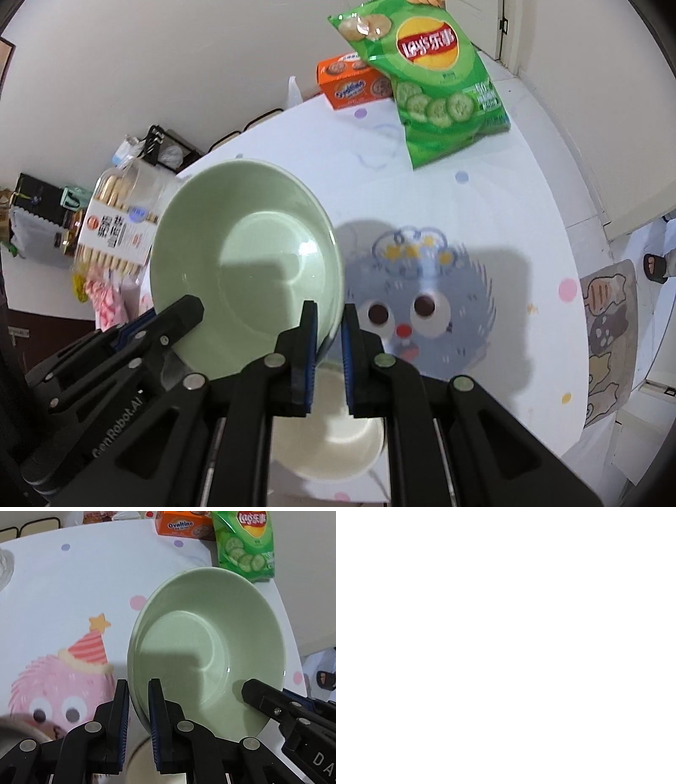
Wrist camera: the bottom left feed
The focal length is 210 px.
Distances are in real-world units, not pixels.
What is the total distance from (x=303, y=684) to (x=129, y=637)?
0.32 metres

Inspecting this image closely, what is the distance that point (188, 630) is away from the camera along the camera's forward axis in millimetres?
174

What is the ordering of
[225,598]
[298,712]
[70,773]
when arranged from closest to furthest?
[70,773], [298,712], [225,598]

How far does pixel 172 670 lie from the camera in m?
0.17

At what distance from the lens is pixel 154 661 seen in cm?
16.2

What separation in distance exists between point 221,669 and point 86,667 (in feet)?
0.56

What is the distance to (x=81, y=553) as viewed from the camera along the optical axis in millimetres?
298

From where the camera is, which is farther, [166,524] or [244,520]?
[166,524]

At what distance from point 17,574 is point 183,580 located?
29.2cm

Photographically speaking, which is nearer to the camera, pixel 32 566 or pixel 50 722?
pixel 50 722

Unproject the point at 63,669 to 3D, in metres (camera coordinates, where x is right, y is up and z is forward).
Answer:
(-0.136, -0.030, 0.255)

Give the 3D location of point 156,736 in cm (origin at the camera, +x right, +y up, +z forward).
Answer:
(-0.4, -3.5, 7.9)

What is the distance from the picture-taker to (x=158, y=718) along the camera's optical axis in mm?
87

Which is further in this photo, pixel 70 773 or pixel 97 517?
pixel 97 517

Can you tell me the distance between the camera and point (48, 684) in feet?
0.81

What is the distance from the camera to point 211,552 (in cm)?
35.3

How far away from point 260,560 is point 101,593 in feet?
0.83

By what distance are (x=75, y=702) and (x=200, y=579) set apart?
213mm

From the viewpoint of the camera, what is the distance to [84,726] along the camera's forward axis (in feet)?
0.25

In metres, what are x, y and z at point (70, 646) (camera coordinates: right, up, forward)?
(-0.130, 0.001, 0.264)

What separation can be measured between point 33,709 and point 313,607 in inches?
49.35

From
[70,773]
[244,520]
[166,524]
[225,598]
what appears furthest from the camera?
[166,524]

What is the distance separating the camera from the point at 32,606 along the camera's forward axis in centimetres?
26.2
